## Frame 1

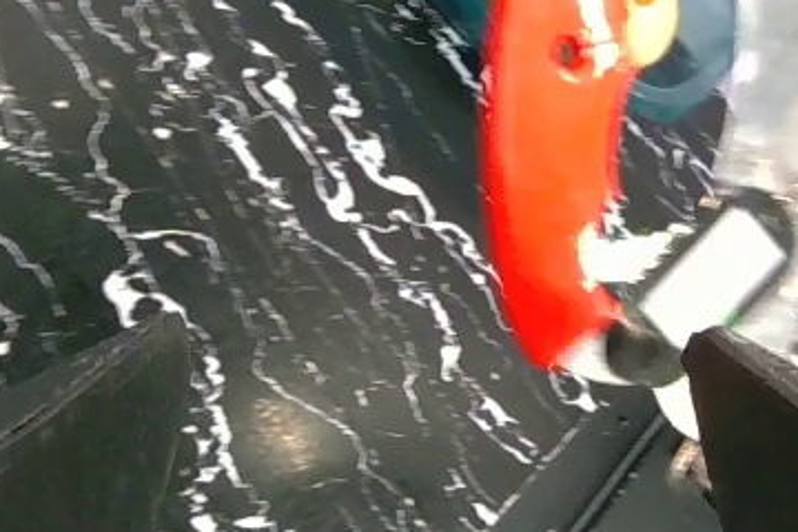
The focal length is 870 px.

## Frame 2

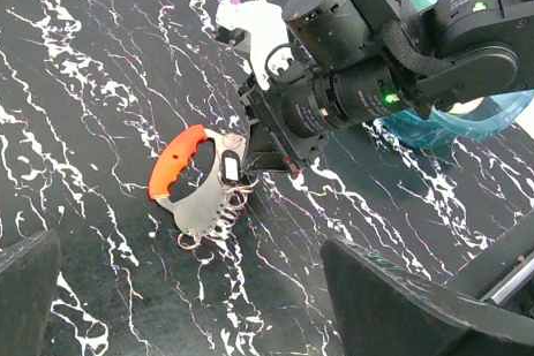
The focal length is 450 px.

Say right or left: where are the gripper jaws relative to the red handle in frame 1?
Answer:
Left.
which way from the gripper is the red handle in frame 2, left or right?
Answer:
Left.
